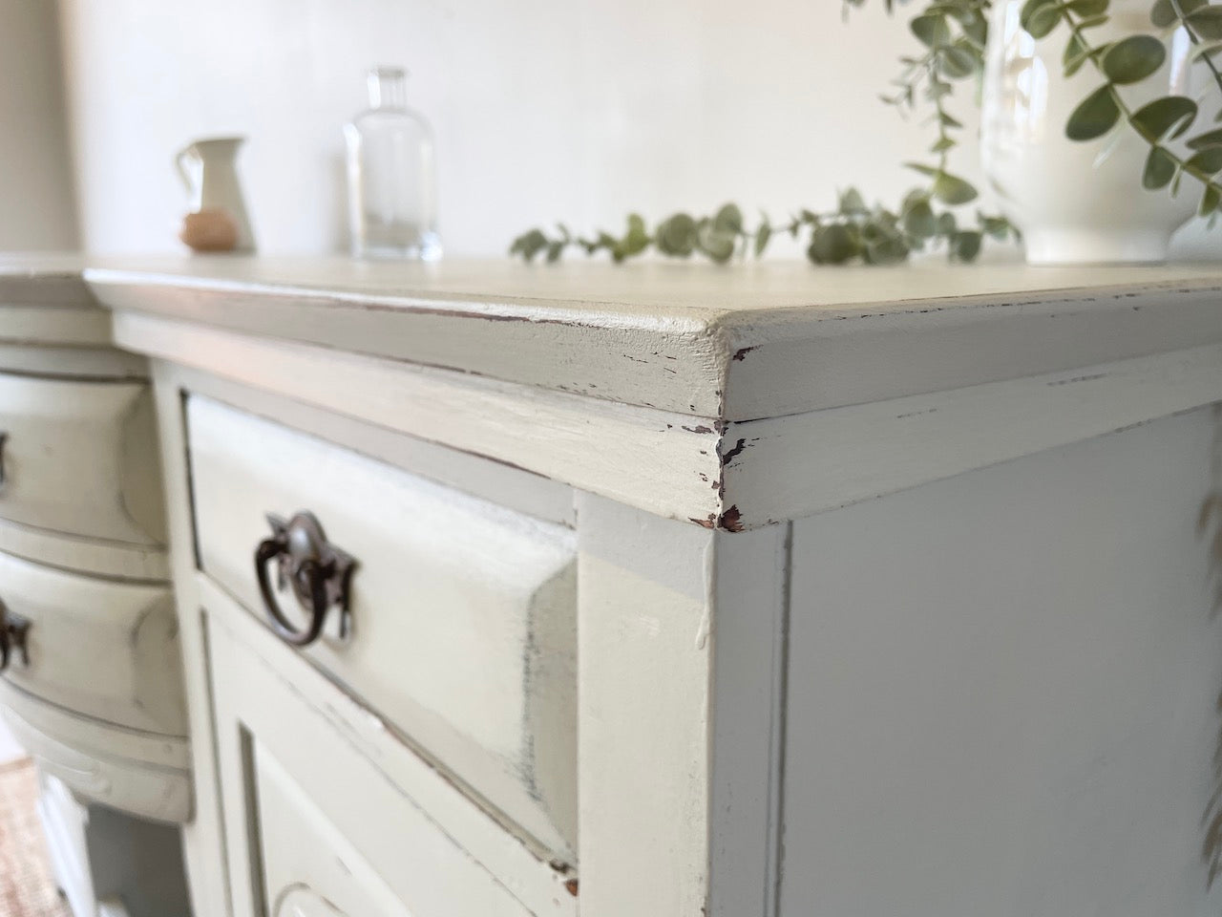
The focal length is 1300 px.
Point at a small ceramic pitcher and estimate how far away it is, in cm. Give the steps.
Pixel: (217, 182)
Edges: (197, 140), (248, 251)
Size in pixels = sqrt((248 - 197)^2 + (251 - 140)^2) = 122 px
Physical size ≈ 12.9 cm
Depth = focal length * physical size / size in pixels = 1300 * 12.9 / 122 = 137.5 cm
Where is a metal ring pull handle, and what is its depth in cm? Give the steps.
Pixel: (304, 576)
Edges: (291, 519), (317, 638)
Size in pixels = sqrt((317 - 291)^2 + (638 - 519)^2) = 122 px
Physical size ≈ 6.4 cm
Depth = focal length * physical size / size in pixels = 1300 * 6.4 / 122 = 68.2 cm
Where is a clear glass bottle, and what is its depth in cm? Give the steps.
Pixel: (392, 175)
Edges: (383, 68), (397, 256)
Size in pixels = sqrt((397 - 383)^2 + (256 - 68)^2) = 189 px
Physical size ≈ 18.5 cm
Depth = focal length * physical size / size in pixels = 1300 * 18.5 / 189 = 127.2 cm
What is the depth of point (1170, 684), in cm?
65.4
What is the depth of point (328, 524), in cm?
67.0
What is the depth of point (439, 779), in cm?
61.3
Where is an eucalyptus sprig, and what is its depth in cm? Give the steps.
Pixel: (821, 231)
Edges: (510, 249), (1008, 223)
Size in pixels = sqrt((1008 - 510)^2 + (249 - 223)^2) = 499 px
Physical size ≈ 33.3 cm
Depth = focal length * physical size / size in pixels = 1300 * 33.3 / 499 = 86.8 cm
